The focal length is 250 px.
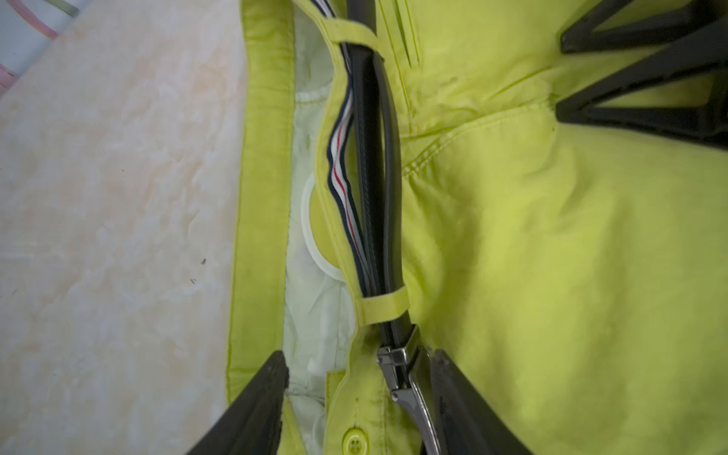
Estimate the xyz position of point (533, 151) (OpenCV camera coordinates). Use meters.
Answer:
(0.103, -0.039, 0.151)

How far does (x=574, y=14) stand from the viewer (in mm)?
164

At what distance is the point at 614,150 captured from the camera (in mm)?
141

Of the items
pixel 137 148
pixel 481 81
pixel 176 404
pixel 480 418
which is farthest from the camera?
pixel 137 148

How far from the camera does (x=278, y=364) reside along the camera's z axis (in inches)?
3.38

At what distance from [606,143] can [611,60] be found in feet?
0.180

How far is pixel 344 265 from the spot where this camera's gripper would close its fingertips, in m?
0.052

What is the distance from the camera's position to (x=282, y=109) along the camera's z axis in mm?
214

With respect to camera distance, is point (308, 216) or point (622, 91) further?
point (308, 216)

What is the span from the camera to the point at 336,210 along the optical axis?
138mm

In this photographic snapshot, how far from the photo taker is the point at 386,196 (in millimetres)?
134

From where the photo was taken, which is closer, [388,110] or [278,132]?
[388,110]

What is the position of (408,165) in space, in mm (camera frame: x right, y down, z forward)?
(32, -35, 170)

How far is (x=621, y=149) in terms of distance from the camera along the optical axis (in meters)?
0.140

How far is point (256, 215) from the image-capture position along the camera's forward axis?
0.203 m

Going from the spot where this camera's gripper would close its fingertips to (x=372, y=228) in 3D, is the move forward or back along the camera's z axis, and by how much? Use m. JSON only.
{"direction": "forward", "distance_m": 0.040}

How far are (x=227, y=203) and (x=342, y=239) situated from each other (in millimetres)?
149

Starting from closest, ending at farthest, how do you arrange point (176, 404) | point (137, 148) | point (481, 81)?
point (481, 81) < point (176, 404) < point (137, 148)

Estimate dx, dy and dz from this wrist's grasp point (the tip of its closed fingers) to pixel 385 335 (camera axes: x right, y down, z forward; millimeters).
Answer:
(13, 6, 41)

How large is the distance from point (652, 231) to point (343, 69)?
0.173 meters

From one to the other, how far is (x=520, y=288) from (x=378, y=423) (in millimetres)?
108

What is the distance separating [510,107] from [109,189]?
14.38 inches

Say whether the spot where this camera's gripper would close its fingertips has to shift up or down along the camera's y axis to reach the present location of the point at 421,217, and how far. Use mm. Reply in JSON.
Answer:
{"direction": "up", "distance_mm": 53}

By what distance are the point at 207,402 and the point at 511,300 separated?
248 mm

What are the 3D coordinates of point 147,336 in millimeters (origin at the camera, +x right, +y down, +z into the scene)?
(-195, 98, 233)

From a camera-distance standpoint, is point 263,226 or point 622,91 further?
point 263,226

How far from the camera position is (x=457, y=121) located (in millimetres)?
164
